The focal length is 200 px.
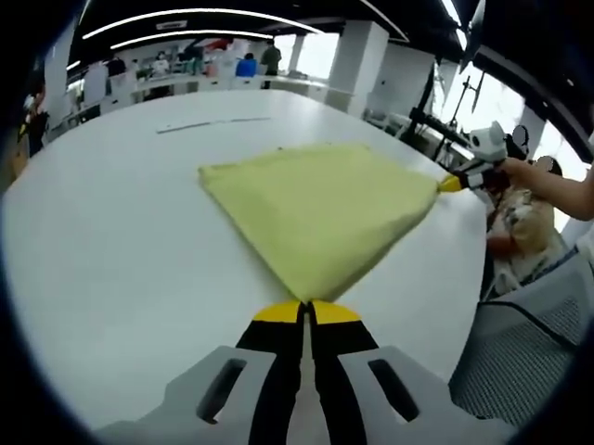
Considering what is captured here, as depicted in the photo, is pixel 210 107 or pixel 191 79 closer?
pixel 210 107

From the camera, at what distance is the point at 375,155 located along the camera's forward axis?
0.389 metres

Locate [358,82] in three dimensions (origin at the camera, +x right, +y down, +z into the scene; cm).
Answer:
(112.4, -286.1, 332.2)

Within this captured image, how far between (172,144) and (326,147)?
28.4cm

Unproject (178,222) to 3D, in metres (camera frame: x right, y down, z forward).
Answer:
(-0.119, 0.003, 0.158)

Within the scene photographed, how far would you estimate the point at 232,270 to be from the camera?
0.139 metres

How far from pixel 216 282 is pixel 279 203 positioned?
0.327 feet

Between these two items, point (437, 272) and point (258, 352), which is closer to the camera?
point (258, 352)

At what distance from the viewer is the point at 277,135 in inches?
14.44

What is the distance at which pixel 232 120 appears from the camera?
400mm

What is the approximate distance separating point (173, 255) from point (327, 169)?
0.746ft

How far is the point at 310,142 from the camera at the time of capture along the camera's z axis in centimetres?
37.3

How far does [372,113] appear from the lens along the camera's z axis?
113.50 inches

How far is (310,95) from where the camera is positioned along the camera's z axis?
2605mm

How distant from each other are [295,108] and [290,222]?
1.967 feet

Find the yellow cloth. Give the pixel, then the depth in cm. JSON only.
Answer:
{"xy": [320, 209], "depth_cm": 20.2}

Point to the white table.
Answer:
(111,241)

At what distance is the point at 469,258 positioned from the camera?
0.695 feet
